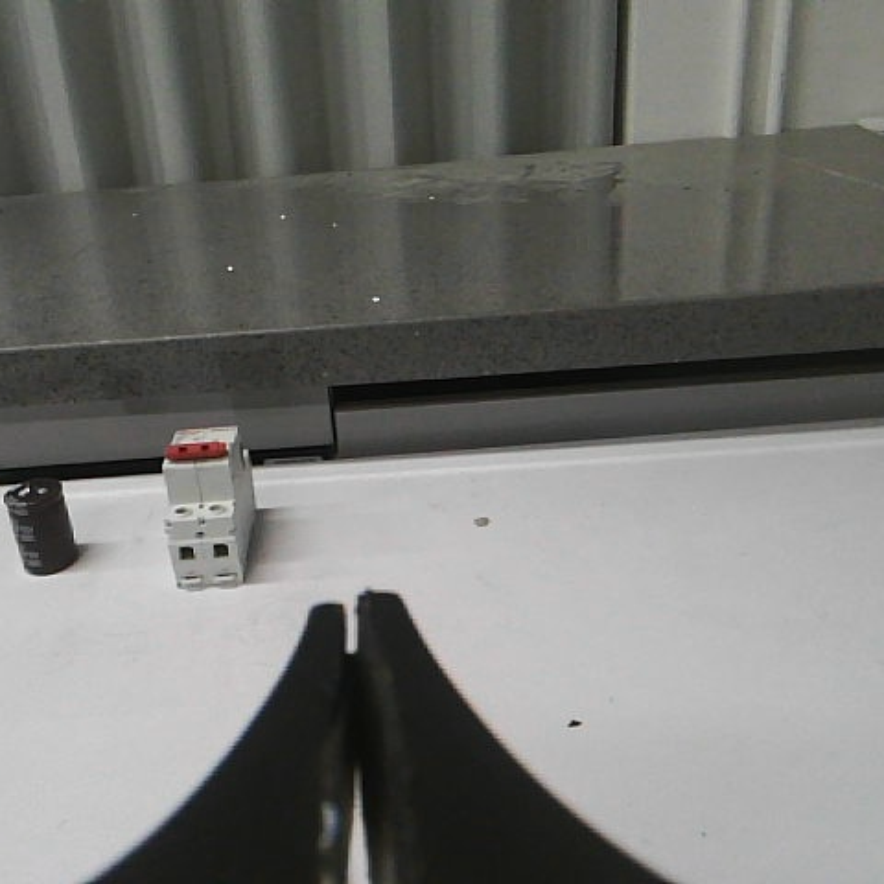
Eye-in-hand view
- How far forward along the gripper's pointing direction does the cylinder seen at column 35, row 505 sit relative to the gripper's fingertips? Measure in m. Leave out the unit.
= 0.337
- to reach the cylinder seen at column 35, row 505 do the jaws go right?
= nope
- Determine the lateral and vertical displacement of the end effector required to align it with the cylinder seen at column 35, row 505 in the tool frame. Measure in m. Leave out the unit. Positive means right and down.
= (-0.171, 0.141)
